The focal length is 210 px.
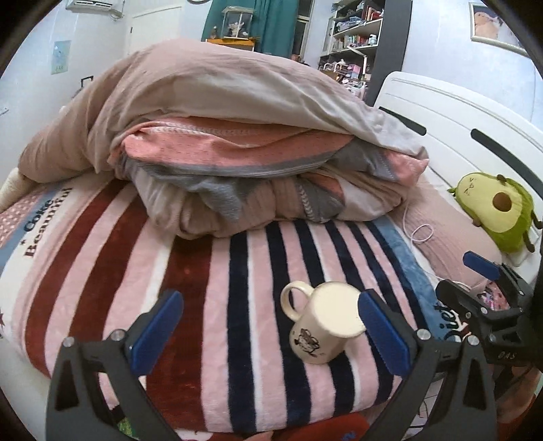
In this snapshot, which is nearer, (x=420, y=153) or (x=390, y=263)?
(x=390, y=263)

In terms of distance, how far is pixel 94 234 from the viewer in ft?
1.06

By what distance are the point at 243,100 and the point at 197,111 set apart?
0.279 feet

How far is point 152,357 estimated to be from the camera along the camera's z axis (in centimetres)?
6.6

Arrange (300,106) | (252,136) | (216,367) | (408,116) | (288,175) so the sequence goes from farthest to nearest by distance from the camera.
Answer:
(408,116)
(288,175)
(252,136)
(300,106)
(216,367)

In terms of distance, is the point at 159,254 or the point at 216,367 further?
the point at 159,254

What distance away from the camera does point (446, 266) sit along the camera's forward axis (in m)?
0.36

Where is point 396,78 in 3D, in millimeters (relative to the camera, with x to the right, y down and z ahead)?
(885, -1064, 969)

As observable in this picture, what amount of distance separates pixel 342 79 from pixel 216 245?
2.23 m

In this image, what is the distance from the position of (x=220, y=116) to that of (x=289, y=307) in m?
0.33

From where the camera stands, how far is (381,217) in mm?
547

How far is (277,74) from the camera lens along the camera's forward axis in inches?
11.22

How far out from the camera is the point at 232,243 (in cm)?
38.7

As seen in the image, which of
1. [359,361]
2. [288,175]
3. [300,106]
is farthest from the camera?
[288,175]

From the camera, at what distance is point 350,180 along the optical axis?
45.8 cm

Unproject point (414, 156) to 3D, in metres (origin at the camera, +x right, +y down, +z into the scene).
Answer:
(0.403, -0.205, 0.455)

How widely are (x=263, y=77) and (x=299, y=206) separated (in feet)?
0.89

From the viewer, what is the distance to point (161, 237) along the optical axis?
0.36 metres

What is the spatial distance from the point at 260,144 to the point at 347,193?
220 millimetres

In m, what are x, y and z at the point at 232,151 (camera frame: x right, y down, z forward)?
(-0.066, -0.133, 0.333)

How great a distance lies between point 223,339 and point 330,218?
14.41 inches

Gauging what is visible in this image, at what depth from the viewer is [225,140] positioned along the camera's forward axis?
314 millimetres

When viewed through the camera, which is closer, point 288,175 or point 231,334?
point 231,334
